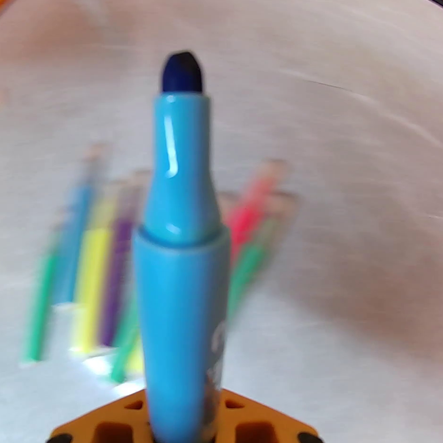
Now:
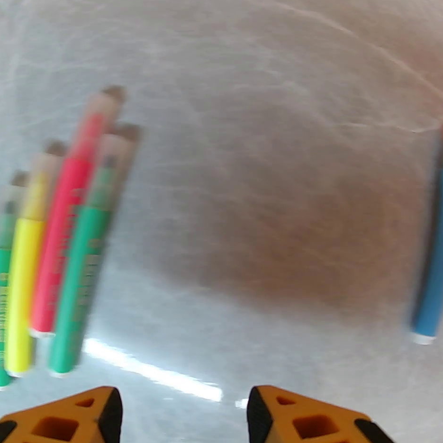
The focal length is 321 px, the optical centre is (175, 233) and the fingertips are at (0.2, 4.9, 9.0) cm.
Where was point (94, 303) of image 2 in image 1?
[236, 323]
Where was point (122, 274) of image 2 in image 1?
[267, 303]
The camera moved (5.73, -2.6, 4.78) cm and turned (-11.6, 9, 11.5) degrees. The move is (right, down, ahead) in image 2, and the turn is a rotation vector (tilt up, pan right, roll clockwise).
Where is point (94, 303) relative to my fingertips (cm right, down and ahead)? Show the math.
Match in image 1: (236, 323)
Lens distortion: too large to triangulate
Depth ≈ 16.2 cm
Right of the camera ≈ -4.3 cm
Down from the camera ≈ 3.7 cm
Offset = (right, down, depth) - fingertips = (-4.3, 3.7, 16.2) - (0.2, 4.9, 9.0) = (-4.5, -1.2, 7.2) cm
Would the fingertips close on that exact spot? no
